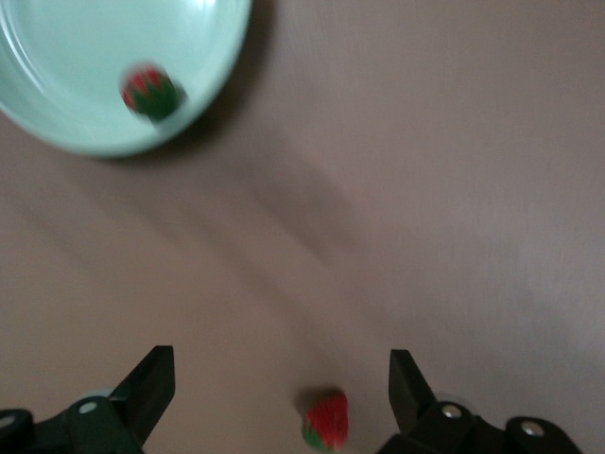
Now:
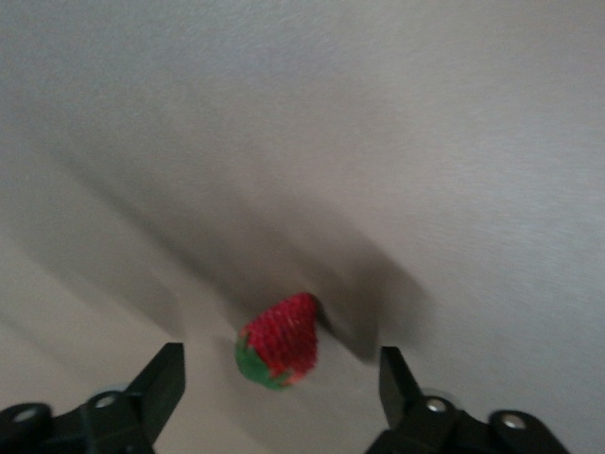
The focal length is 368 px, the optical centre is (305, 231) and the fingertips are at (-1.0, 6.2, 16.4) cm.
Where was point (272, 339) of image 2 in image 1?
[325, 426]
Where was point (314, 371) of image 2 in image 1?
[347, 441]
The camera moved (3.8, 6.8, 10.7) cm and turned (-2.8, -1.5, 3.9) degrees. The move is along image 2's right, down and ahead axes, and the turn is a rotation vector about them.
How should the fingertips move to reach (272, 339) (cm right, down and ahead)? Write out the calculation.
In image 1: (325, 426)
Lens distortion: small
Corrected for the turn = (325, 426) rotated by (2.8, 1.5, -3.9) degrees = (346, 402)
Shift in x = 346 - 272 = 74 px
Pixels from centre = 346 - 305 = 41 px
Depth = (focal length * move right - pixels from centre * move ahead) / shift = (368 * 3.8 - 41 * 10.7) / 74 = (1398.4 - 438.7) / 74 = 959.7 / 74 = 13.0 cm
Right of the camera = (x - centre x) * depth / focal length = (272 - 305) * 13.0 / 368 = -1.2 cm
Down from the camera = (y - centre y) * depth / focal length = (339 - 231) * 13.0 / 368 = 3.8 cm
From the fingertips = (right, down, depth) - fingertips = (-1.2, 3.8, 13.0) - (-1.0, 6.2, 16.4) = (-0.2, -2.4, -3.4) cm
Would closing now pinch that exact spot? no
